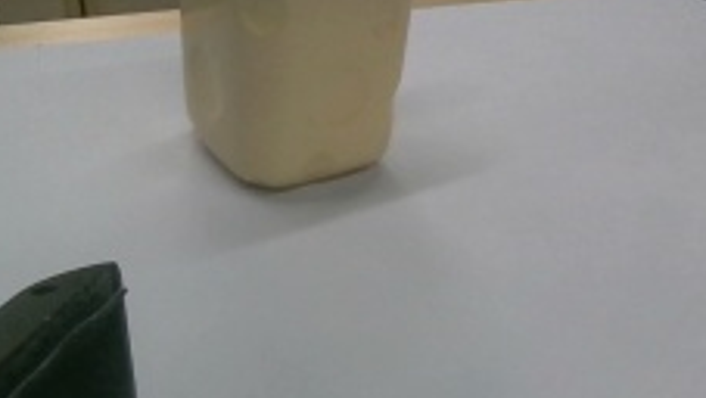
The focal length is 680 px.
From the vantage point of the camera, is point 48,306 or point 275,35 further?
point 275,35

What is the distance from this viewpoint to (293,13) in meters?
0.255

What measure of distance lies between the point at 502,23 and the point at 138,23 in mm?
278

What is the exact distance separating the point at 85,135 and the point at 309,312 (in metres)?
0.159

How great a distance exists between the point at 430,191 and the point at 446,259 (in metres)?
0.052

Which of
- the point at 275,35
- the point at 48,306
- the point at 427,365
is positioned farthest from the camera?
the point at 275,35

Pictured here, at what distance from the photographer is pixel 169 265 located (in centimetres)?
25.6

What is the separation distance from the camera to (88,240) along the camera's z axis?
264mm

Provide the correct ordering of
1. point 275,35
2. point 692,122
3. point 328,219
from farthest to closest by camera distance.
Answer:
point 692,122 > point 328,219 > point 275,35

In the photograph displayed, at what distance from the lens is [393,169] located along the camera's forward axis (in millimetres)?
333

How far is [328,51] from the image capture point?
27.2cm

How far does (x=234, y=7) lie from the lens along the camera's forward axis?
0.258 metres

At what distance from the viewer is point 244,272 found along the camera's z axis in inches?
10.12

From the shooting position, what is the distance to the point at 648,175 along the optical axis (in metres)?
0.354

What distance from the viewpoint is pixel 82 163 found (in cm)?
31.0

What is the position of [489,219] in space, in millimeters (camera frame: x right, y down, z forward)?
(62, 9, 305)

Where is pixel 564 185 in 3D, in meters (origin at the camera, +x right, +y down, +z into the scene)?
(0.106, -0.007, 0.337)

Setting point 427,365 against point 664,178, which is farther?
point 664,178

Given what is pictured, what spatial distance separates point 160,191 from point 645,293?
20.9 centimetres

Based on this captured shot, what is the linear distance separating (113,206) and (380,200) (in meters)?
0.115

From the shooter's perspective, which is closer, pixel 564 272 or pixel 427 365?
pixel 427 365

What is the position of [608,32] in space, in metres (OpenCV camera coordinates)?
(0.206, -0.133, 0.547)

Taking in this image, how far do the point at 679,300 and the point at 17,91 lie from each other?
335 millimetres
